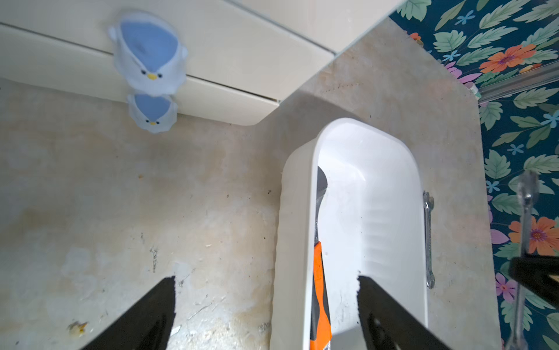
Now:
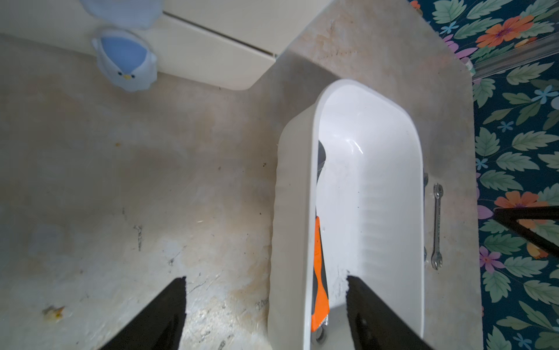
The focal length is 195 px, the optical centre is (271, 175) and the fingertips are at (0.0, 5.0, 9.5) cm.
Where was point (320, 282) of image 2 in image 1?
[322, 307]
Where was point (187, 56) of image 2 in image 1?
[203, 102]
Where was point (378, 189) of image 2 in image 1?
[380, 214]
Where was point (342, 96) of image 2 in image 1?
[341, 131]
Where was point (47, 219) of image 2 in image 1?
[78, 243]
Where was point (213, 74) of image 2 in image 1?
[225, 114]
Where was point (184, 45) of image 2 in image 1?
[201, 95]
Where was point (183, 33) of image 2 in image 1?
[201, 88]
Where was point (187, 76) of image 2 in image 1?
[202, 116]
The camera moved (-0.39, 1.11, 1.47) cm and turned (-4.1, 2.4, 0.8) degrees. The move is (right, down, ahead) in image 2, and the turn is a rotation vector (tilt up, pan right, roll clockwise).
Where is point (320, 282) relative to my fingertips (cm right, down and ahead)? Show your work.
Same point in image 1: (322, 307)
Lens distortion: small
With the camera's turn undone = (322, 307) rotated by (4.1, -2.4, -0.8) degrees = (313, 286)
Disparity in x = 313 - 320 = -7 px, too small to triangulate
Estimated depth ≈ 18.4 cm
Right of the camera ≈ 4.6 cm
Down from the camera ≈ 9.4 cm
Offset = (right, down, depth) - fingertips = (4.6, 9.4, 18.4) - (0.0, 5.0, 9.5) = (4.6, 4.4, 8.9) cm
If I closed now, would that point be between the fingertips? no
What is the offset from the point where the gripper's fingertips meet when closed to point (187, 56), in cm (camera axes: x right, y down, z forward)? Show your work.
Same point in image 1: (203, 102)
Lens distortion: small
With the camera's turn undone = (203, 102) rotated by (4.1, -2.4, -0.8) degrees = (190, 85)
Disparity in y = 85 - 56 = 29 px
Pixels from centre = 85 - 175 = -90 px
Depth = (focal length * move down - pixels from centre * move ahead) / disparity = (195 * 1.11 - (-90) * 1.47) / 29 = (216.45 - (-132.3)) / 29 = 348.75 / 29 = 12.0 cm
Right of the camera ≈ -5.2 cm
Down from the camera ≈ -6.9 cm
Offset = (right, down, depth) - fingertips = (-5.2, -6.9, 12.0) - (0.0, 5.0, 9.5) = (-5.2, -11.9, 2.5) cm
If I closed now, would that point be between the fingertips? no
